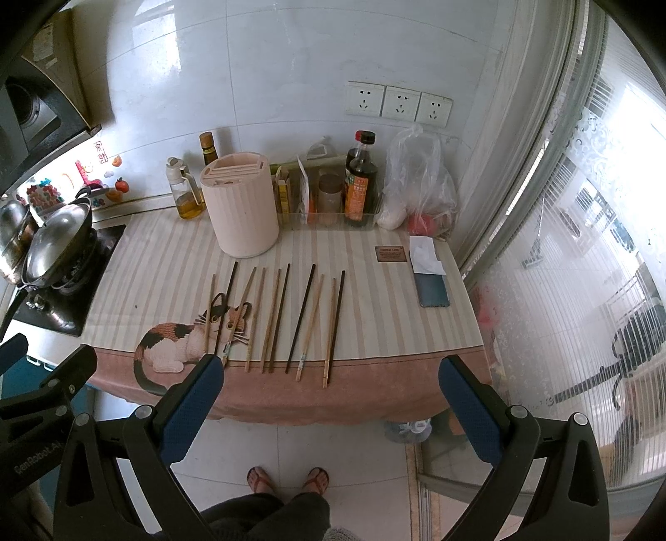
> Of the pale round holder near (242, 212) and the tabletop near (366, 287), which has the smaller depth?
The pale round holder.
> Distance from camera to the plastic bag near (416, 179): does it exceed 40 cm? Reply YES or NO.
YES.
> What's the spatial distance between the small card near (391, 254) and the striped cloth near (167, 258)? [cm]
~58.1 cm.
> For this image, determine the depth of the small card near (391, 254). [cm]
~61.1 cm.
